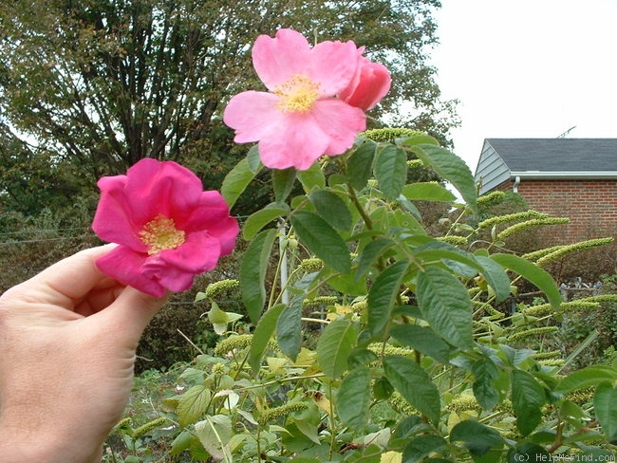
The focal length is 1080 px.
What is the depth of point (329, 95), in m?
0.63
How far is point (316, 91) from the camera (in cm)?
63.2
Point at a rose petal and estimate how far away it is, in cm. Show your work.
Location: (294, 143)
Edge pixels: (261, 159), (322, 130)
Size in the image = sqrt((322 - 261)**2 + (159 - 130)**2) = 68 px
Real size ~ 3.8 cm
Distance = focal length * real size / size in the image = 1080 * 3.8 / 68 = 60.4 cm
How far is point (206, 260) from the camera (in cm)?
61.9
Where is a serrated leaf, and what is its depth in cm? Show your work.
Location: (255, 272)
Edge pixels: (251, 320), (263, 231)
Size in the image = sqrt((263 - 251)**2 + (320 - 231)**2) = 90 px
Real size ~ 5.5 cm
Distance = focal length * real size / size in the image = 1080 * 5.5 / 90 = 66.0 cm
